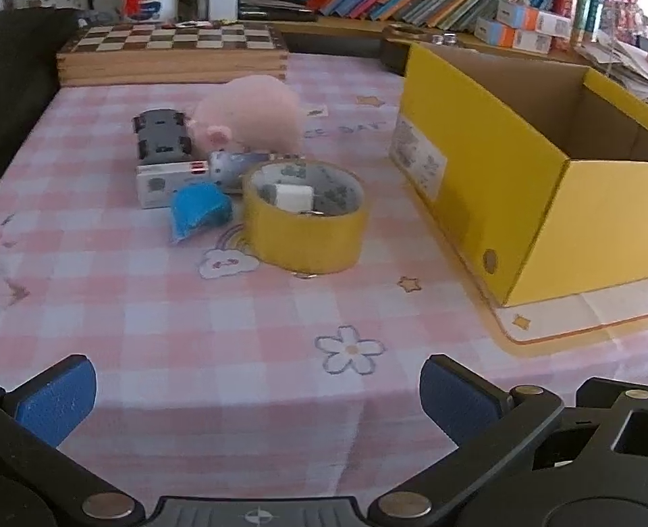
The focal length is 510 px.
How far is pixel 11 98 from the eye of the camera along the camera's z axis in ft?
1.496

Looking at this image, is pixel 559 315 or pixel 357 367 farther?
pixel 559 315

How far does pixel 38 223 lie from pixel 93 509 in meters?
0.343

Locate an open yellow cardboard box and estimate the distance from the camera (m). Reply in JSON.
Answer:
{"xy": [554, 169], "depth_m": 0.275}

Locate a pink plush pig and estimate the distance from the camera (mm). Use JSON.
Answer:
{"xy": [251, 113], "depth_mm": 399}

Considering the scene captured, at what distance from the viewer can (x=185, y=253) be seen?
13.33 inches

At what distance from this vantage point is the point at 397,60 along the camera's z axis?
0.677m

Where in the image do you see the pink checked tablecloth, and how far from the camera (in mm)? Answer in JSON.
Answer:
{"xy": [140, 304], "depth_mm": 297}

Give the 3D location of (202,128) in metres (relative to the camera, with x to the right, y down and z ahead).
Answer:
(-0.097, -0.108, 0.387)

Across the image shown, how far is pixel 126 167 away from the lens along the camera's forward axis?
0.414 meters

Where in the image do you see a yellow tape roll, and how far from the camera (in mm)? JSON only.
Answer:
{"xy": [305, 217], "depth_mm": 318}

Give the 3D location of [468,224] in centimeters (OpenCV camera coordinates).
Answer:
(10.9, -2.8, 37.0)

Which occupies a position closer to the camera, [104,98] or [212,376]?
[212,376]

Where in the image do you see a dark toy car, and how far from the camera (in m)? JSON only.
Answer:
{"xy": [160, 133], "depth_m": 0.383}

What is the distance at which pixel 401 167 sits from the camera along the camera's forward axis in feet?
1.532

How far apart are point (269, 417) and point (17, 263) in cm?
20.3

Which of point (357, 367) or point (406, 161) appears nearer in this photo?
point (357, 367)

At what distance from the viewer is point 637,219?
13.27 inches

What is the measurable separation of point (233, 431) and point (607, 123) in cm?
49.9

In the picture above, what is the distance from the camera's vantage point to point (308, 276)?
33.8 cm

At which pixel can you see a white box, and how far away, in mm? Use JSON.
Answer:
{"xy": [171, 184], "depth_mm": 366}

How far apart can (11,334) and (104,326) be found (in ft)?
0.194

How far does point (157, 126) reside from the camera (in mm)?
385
